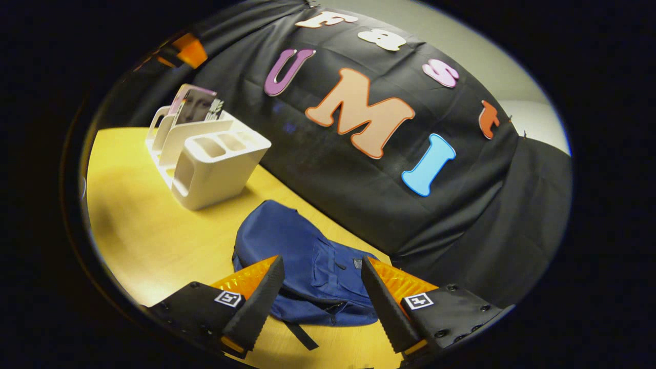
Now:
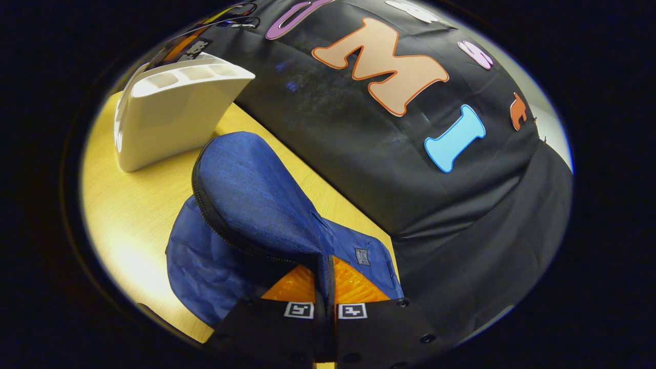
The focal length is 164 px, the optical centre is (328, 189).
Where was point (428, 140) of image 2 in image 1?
[405, 173]
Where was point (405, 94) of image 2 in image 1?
[380, 139]
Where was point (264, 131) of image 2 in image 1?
[276, 180]
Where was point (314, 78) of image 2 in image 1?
[310, 135]
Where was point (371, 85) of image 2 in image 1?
[353, 137]
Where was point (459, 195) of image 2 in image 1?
[443, 212]
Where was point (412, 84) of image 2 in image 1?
[385, 129]
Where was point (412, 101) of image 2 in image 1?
[386, 143]
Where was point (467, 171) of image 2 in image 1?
[444, 191]
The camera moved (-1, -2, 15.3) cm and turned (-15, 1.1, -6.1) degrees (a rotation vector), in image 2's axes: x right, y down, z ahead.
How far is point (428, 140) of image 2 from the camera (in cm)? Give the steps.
Same point in image 1: (405, 173)
Lens distortion: too large to triangulate
Depth by eye ≈ 46.7 cm
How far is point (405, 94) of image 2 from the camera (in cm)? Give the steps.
Same point in image 1: (380, 139)
Lens distortion: too large to triangulate
Depth by eye ≈ 39.6 cm
